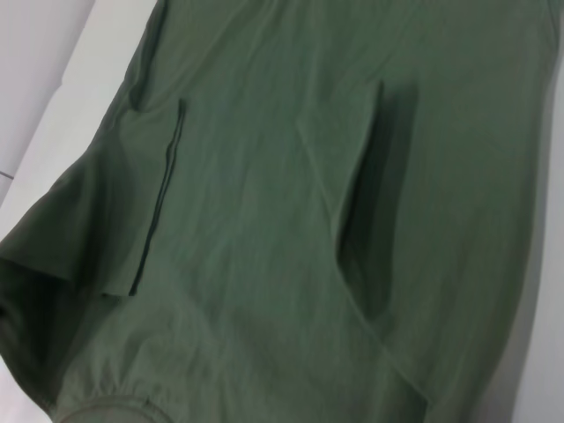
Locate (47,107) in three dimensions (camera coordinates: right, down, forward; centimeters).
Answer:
(-37.5, -16.6, 84.4)

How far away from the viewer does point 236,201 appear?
14.29 inches

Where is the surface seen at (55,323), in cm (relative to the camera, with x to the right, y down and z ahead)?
(-20.2, 9.6, 47.1)

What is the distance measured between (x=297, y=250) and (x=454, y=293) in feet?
0.321

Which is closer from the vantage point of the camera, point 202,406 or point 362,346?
point 362,346

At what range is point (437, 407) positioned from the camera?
21.9 cm

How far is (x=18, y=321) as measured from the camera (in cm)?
45.3

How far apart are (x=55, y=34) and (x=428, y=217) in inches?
32.57

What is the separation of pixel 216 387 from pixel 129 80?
38.9cm

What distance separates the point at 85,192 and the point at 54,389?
7.06 inches

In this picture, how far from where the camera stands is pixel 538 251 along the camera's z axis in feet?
0.718

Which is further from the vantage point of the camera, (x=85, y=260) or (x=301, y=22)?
(x=85, y=260)

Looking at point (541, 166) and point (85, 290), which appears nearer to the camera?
point (541, 166)

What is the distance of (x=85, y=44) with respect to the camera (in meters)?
0.838

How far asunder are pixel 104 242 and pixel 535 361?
0.371m

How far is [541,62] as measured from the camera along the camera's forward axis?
24.1cm

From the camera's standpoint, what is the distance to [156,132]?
49.1 centimetres

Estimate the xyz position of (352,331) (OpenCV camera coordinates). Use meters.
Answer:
(0.031, 0.056, 0.254)

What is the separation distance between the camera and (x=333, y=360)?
256mm

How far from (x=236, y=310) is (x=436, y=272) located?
0.423 ft

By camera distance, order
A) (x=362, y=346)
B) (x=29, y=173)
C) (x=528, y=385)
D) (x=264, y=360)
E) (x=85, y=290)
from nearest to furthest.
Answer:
(x=528, y=385) < (x=362, y=346) < (x=264, y=360) < (x=85, y=290) < (x=29, y=173)

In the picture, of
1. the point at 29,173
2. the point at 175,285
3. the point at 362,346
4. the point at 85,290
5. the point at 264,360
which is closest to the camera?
the point at 362,346

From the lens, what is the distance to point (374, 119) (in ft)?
0.975
